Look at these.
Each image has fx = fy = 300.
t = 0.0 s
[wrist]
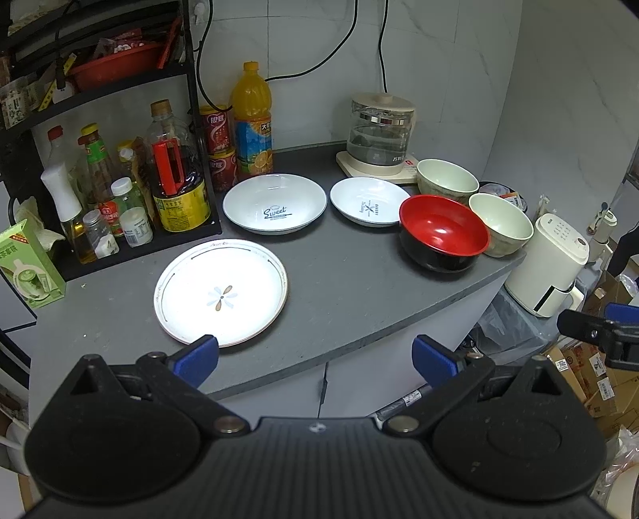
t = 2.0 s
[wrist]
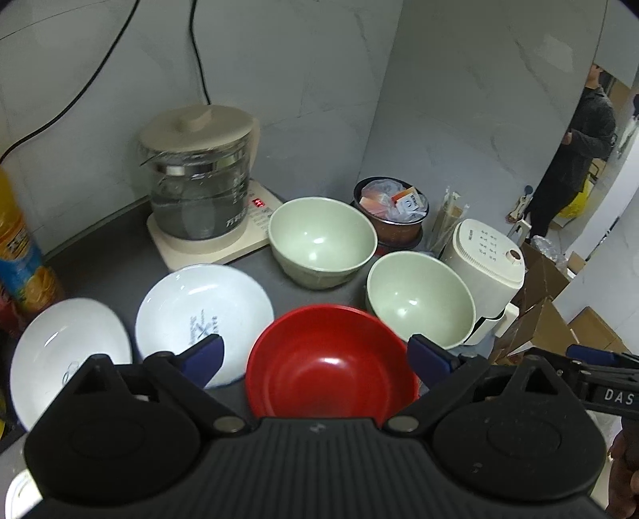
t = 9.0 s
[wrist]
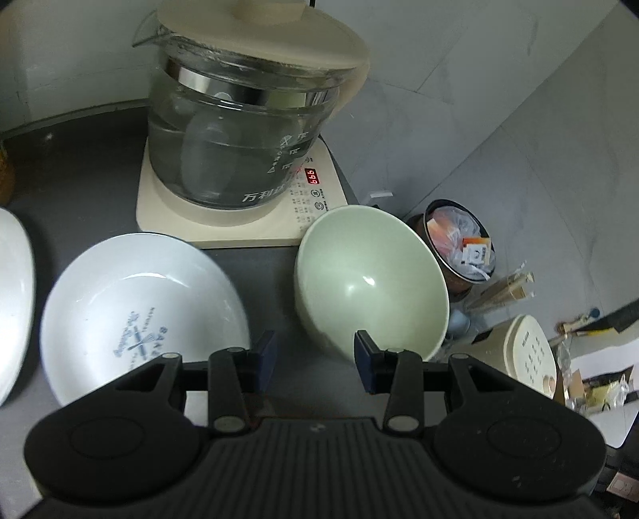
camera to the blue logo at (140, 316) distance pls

0.213 m

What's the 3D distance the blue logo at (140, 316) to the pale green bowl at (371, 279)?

0.224 m

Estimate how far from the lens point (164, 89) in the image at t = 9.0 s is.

0.150 m

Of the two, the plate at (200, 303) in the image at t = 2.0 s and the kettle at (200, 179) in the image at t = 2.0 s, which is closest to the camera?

the kettle

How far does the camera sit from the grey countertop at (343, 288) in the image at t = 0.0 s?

0.457 m

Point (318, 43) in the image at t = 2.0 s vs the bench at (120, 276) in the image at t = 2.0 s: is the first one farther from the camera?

yes

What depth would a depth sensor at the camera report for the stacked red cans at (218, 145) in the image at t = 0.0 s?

0.561 m

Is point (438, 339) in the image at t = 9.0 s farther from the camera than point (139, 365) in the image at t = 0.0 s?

yes

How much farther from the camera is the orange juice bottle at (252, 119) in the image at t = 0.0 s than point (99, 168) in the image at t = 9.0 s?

0.282 m

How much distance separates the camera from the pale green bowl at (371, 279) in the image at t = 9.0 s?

0.304 m

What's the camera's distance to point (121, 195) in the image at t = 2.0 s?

0.401 m

